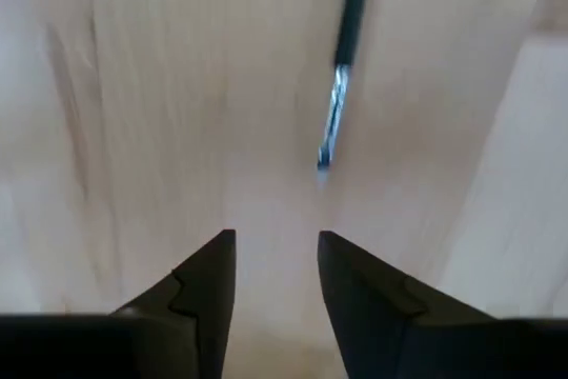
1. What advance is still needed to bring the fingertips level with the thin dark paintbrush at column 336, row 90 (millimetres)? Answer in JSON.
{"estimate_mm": 26}
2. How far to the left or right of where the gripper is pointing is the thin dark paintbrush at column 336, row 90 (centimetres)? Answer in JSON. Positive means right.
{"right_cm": 2.0}
